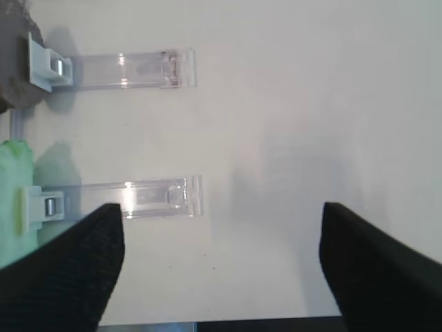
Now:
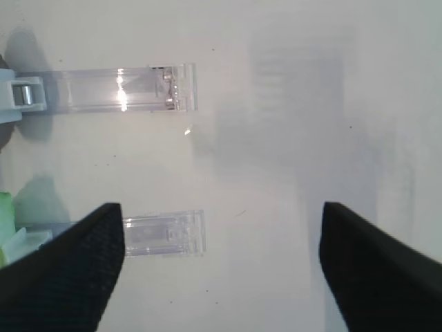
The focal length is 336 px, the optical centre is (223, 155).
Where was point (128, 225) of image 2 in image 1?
[133, 189]
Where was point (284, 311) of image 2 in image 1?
[279, 277]
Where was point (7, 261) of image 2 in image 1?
[25, 199]
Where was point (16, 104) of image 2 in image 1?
[51, 68]
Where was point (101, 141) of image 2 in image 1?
[115, 112]
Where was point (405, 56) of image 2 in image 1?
[364, 44]
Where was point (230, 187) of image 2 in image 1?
[225, 153]
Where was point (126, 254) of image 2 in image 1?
[130, 217]
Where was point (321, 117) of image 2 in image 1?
[300, 92]
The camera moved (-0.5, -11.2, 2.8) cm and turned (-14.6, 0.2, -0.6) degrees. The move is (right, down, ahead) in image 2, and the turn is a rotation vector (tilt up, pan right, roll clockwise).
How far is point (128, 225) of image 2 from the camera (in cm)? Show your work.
In image 1: (133, 189)
Lens distortion: small
Corrected for the turn = (133, 189) rotated by (14.6, -0.2, 0.6) degrees = (131, 102)
Disparity in y = 102 - 225 = -123 px
Pixels from centre = 102 - 155 = -53 px
Depth = (focal length * move down - pixels from centre * move ahead) / disparity = (336 * (-11.2) - (-53) * 2.8) / (-123) = (-3763.2 - (-148.4)) / (-123) = -3614.8 / (-123) = 29.4 cm
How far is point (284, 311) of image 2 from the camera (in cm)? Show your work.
In image 1: (279, 277)
Lens distortion: small
Corrected for the turn = (279, 277) rotated by (14.6, -0.2, 0.6) degrees = (274, 187)
Disparity in y = 187 - 311 = -124 px
Pixels from centre = 187 - 155 = 32 px
Depth = (focal length * move down - pixels from centre * move ahead) / disparity = (336 * (-11.2) - 32 * 2.8) / (-124) = (-3763.2 - 89.6) / (-124) = -3852.8 / (-124) = 31.1 cm
